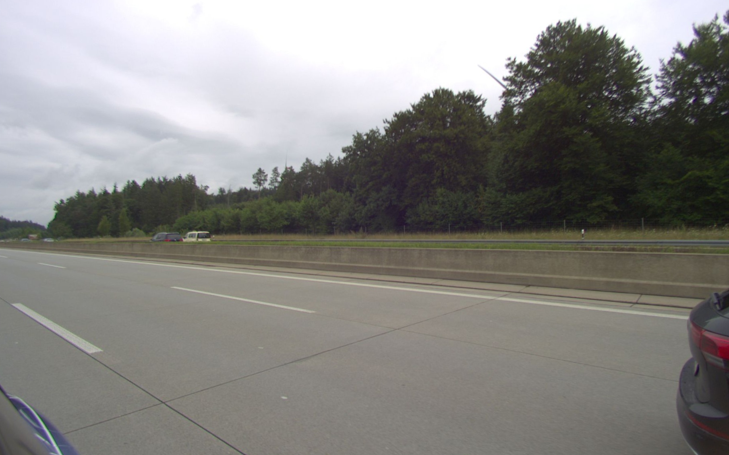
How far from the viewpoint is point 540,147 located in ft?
138

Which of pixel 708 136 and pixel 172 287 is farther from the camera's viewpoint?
pixel 708 136

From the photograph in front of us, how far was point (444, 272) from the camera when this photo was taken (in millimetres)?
12179

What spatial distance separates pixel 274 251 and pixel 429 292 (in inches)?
385

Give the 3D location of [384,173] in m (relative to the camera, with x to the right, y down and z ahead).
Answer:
(3.30, -8.81, 66.80)

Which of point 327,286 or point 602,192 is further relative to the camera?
point 602,192

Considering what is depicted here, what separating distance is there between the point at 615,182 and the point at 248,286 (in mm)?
41100

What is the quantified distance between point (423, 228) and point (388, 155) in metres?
11.5

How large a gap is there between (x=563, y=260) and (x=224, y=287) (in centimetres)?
929

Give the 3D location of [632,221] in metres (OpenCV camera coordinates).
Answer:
(27.79, -0.62, 41.74)

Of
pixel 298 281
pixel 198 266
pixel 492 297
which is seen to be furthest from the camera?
pixel 198 266

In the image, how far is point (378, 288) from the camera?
10834 mm

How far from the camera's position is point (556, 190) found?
41813mm

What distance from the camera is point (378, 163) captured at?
209ft

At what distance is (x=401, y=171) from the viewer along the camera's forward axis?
2340 inches

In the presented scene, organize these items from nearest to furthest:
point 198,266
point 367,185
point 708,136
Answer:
point 198,266
point 708,136
point 367,185

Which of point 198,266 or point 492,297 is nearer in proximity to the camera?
point 492,297

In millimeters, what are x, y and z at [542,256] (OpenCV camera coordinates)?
(4608, 732, 10395)

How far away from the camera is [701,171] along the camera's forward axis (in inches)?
1363

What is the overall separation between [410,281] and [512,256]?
3.11m

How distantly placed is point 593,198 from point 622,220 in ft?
13.1

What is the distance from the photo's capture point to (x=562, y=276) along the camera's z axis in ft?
32.9

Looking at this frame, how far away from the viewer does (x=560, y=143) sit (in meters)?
39.8
